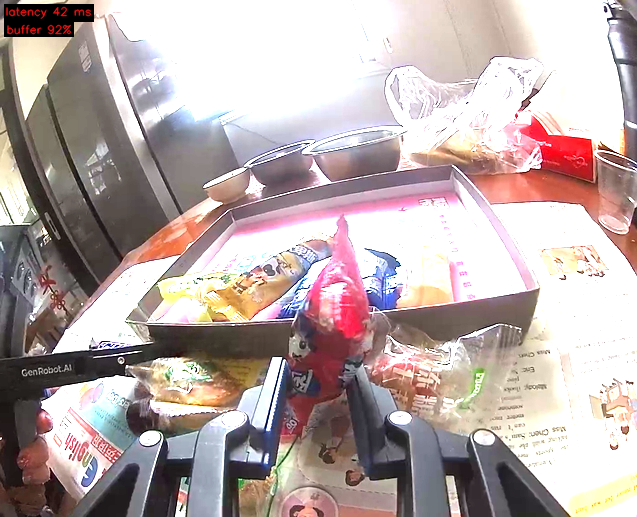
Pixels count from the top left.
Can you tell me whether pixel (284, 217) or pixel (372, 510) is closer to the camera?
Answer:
Looks like pixel (372, 510).
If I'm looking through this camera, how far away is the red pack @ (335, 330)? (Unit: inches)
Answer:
Approximately 3 inches.
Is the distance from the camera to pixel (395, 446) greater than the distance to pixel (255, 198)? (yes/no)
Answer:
no
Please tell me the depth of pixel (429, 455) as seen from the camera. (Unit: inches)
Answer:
2 inches or so.
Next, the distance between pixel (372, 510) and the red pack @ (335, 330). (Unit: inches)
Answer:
Looks like 3 inches.
